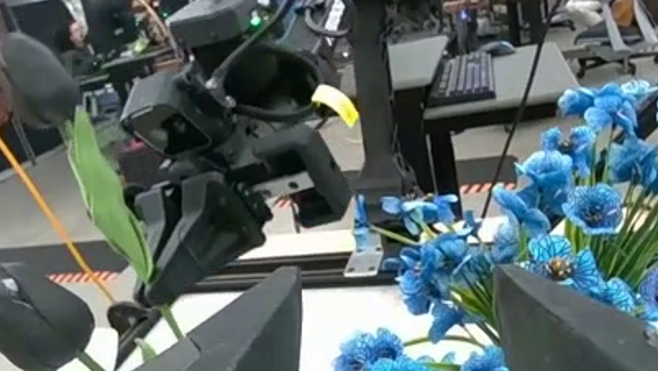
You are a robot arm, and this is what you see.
How far from the camera would you say the spot at (524,196) is (centimetres)?
27.9cm
Is the spot at (265,187) or the spot at (537,284) the nearer one?
the spot at (537,284)
Report the depth value at the spot at (46,261). Give it in centimetres.
346.7cm
